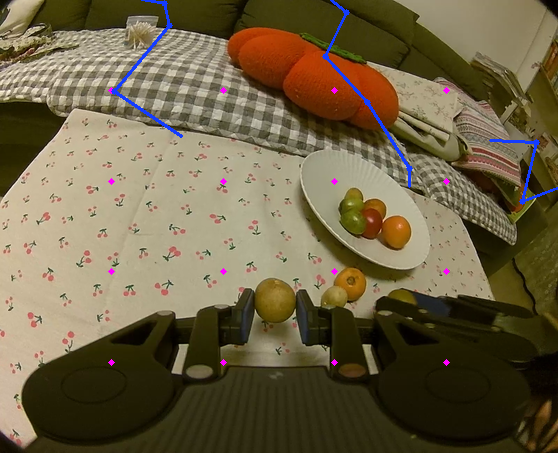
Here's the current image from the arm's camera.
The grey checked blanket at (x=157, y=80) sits 13 in from the camera.
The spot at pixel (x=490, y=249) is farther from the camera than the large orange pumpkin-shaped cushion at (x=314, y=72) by 14 in.
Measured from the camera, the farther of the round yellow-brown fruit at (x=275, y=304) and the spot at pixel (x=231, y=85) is the spot at pixel (x=231, y=85).
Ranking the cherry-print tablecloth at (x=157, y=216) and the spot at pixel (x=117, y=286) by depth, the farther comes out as the cherry-print tablecloth at (x=157, y=216).
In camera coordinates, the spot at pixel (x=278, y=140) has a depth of 15 in.
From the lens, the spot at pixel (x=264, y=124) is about 15 in away.
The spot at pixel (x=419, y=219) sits 14 in from the camera.
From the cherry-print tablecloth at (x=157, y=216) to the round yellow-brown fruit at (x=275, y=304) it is 7 in.
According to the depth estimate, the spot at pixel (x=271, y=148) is 15 in from the camera.
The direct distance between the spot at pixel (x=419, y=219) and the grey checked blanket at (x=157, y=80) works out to 18 in.
